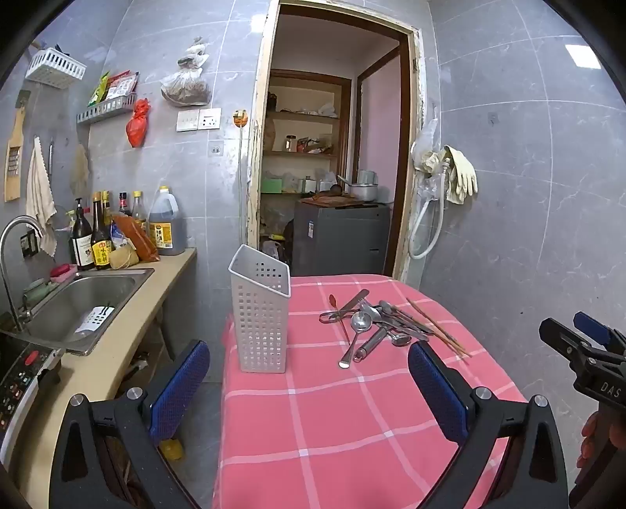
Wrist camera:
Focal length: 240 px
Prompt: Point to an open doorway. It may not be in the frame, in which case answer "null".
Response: 333,156

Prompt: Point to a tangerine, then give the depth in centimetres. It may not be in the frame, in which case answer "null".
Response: null

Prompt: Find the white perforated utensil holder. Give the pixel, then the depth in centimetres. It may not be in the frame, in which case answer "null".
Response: 259,313, 30.0 centimetres

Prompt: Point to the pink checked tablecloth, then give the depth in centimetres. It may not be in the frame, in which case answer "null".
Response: 333,410, 27.3 centimetres

